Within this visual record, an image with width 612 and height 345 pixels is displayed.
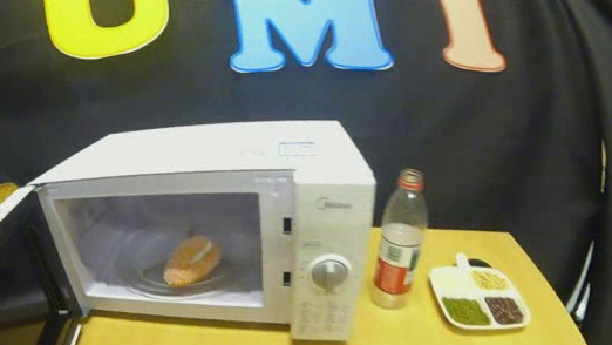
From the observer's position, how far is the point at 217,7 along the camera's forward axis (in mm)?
734

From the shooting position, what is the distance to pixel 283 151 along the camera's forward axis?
0.448m

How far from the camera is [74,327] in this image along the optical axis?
392mm

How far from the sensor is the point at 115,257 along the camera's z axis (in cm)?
49.9

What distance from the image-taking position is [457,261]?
0.626 meters

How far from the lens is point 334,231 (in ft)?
1.244

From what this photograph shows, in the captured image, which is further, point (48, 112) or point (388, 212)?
point (48, 112)

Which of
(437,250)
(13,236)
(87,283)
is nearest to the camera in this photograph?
(13,236)

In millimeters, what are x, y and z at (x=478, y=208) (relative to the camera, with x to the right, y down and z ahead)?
(397, 59, 786)

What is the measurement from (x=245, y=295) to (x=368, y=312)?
0.186 metres

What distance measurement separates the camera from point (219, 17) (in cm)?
73.8

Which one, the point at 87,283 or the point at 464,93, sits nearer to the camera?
the point at 87,283

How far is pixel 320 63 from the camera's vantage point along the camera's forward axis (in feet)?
2.571

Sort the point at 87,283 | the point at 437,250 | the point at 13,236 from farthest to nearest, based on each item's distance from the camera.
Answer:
1. the point at 437,250
2. the point at 87,283
3. the point at 13,236

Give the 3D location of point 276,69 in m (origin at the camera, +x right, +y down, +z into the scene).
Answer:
(-0.047, -0.249, 0.780)

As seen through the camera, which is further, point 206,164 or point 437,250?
point 437,250

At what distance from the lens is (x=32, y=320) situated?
0.310 metres

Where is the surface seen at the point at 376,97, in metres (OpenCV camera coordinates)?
(0.163, -0.189, 0.807)

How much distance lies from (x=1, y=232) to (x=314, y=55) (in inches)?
27.12

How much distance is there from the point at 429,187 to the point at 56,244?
2.375 feet

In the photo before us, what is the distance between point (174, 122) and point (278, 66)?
0.267 metres

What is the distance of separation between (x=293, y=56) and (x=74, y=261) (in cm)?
62.1

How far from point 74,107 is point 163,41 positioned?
265mm
